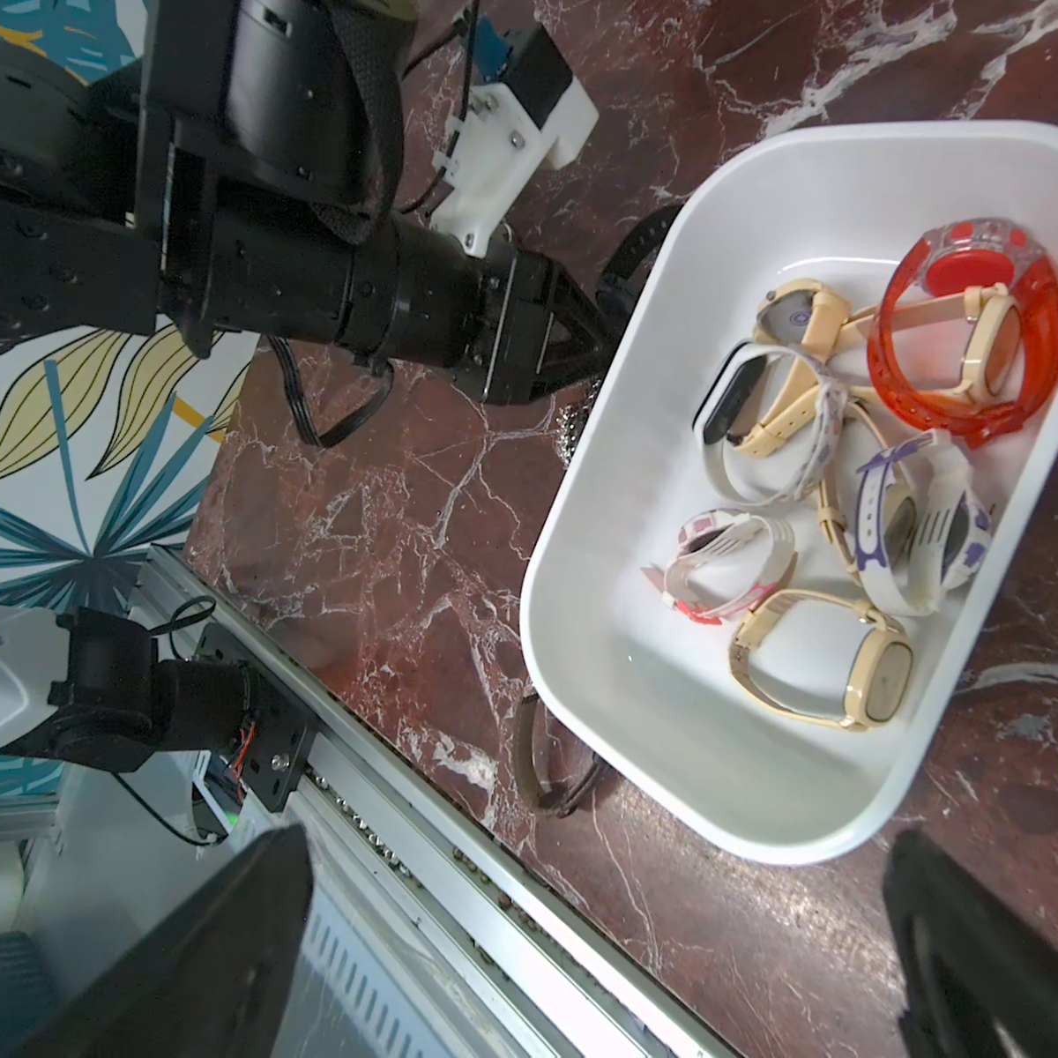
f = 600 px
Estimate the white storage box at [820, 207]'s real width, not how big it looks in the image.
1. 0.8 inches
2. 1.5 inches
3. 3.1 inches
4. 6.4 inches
4.
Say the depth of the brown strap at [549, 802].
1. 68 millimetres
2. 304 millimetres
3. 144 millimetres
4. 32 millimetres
2.
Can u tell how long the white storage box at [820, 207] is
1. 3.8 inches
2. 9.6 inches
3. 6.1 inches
2.
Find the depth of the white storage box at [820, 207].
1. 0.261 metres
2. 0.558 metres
1.
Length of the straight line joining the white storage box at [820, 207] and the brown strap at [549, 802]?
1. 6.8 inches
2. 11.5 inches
2.
